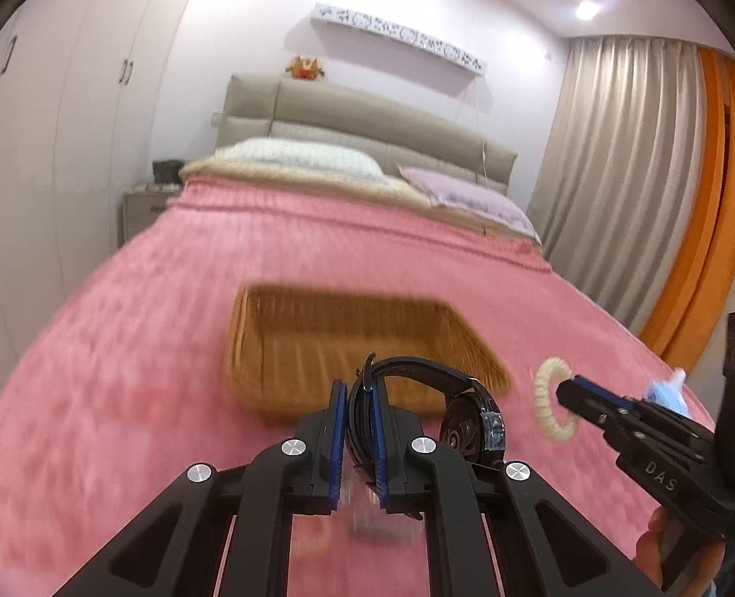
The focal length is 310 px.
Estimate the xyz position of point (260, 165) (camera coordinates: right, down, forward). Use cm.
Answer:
(-39.5, -50.3, 101.7)

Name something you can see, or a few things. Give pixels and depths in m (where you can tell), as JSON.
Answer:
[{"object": "pink bedspread", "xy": [161, 331], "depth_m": 0.304}, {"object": "woven wicker basket", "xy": [310, 341], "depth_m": 0.362}, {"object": "black wristwatch", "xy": [471, 422]}, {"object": "bracelet", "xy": [546, 402]}, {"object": "nightstand", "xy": [144, 207], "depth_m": 1.268}, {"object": "padded headboard", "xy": [360, 114], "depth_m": 1.487}]

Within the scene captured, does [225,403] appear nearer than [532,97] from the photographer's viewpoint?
Yes

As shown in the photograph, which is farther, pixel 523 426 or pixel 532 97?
pixel 532 97

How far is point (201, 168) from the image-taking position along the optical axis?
3.032 feet

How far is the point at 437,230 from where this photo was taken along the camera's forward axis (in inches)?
46.41

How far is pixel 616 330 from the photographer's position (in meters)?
0.837

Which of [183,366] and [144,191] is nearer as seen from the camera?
[183,366]

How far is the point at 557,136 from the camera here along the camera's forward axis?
6.150 ft

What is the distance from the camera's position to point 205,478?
0.059 m

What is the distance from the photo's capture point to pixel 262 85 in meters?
1.285

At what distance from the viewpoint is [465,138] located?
1693mm

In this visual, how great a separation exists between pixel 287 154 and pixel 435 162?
1.005 m

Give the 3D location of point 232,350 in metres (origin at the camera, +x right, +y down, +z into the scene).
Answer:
(-0.114, 0.043, 0.237)

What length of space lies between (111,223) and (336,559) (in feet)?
5.826

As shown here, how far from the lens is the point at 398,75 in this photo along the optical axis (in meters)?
1.561

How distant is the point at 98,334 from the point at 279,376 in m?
0.239

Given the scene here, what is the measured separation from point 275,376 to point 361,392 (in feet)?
0.669
